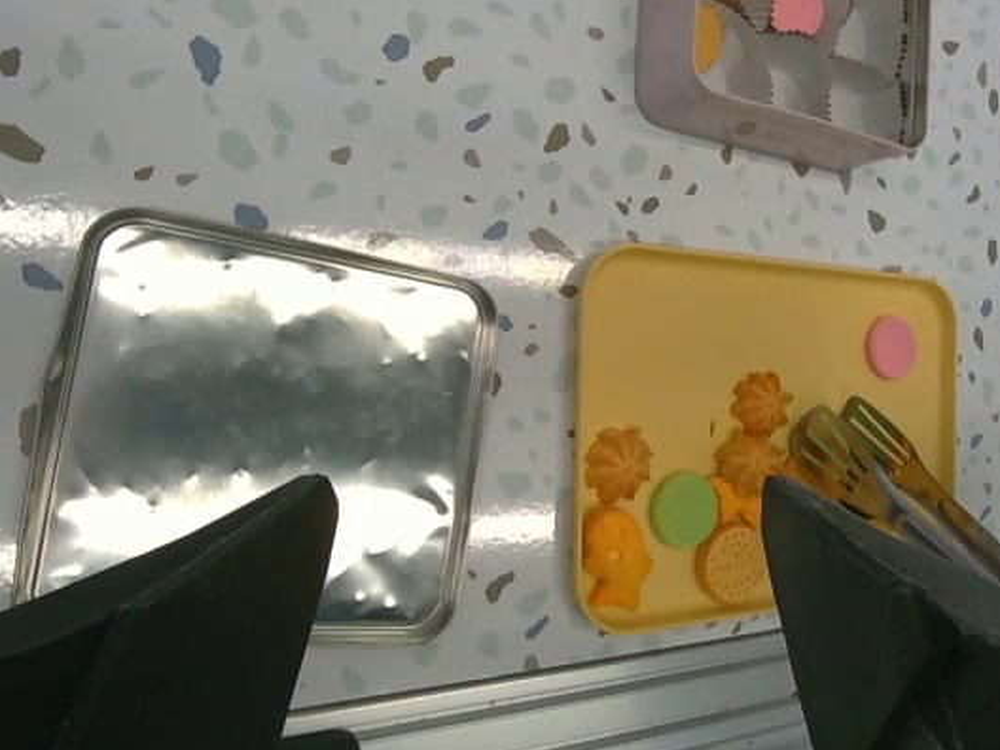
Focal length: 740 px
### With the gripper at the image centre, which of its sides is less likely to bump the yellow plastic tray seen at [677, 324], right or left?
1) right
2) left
2

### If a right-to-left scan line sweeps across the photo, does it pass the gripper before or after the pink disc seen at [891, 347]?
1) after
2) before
1

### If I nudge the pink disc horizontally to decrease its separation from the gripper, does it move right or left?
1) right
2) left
2

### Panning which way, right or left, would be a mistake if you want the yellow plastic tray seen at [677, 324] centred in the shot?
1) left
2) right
1

